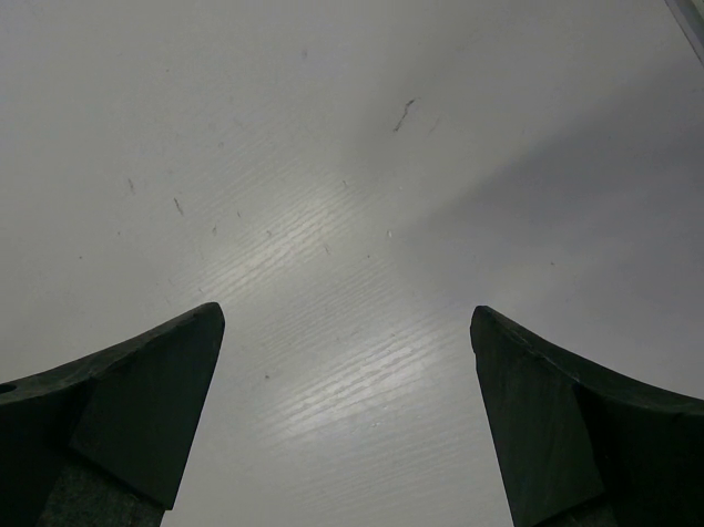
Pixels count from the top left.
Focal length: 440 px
What is the range offset of pixel column 330, row 461 behind pixel column 532, row 345?
about 17.8 centimetres
Which of these two is further from the camera: pixel column 217, row 339, pixel column 395, row 473?
pixel column 395, row 473
Estimate depth: pixel column 251, row 359.
about 28.2 centimetres
What's the distance to pixel column 315, row 461 from the camera position?
about 28.5 centimetres
I want to know how far pixel column 95, row 61 is from the camera.
about 26.8 centimetres
